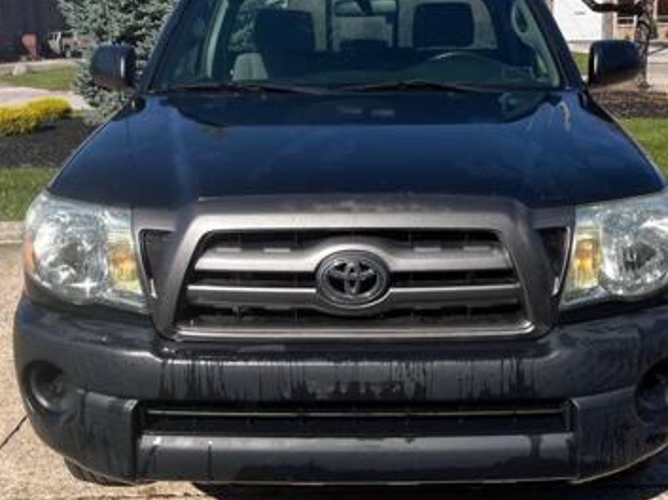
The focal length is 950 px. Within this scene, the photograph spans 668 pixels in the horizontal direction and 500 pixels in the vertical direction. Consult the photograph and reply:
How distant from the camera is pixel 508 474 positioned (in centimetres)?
244

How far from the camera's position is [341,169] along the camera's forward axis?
2.56 metres

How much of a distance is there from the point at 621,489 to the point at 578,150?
117 centimetres

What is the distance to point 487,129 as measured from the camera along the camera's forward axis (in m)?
2.93

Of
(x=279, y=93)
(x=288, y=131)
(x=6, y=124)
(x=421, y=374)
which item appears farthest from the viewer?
(x=6, y=124)

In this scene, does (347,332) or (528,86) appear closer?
(347,332)

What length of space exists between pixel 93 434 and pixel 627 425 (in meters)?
1.41

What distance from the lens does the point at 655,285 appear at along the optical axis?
260cm

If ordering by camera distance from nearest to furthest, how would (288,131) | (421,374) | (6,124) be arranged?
(421,374) < (288,131) < (6,124)

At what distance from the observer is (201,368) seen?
7.95ft

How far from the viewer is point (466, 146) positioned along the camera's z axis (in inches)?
108

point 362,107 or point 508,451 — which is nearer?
point 508,451

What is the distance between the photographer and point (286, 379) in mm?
2400

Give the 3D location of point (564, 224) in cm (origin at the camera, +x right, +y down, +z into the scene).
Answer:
(61, -7, 247)

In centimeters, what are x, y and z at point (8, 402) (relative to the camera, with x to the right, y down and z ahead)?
(-136, 64, 405)

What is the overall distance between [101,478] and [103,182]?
3.07 ft

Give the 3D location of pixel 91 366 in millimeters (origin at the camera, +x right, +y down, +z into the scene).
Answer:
(-632, 303, 2516)

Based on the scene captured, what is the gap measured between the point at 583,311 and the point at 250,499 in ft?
4.36

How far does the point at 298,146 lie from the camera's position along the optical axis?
2.76 m

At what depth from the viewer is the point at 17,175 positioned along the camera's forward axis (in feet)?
29.7

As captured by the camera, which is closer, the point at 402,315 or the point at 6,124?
the point at 402,315

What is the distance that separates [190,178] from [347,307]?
582 mm

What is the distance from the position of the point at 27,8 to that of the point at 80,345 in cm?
5544
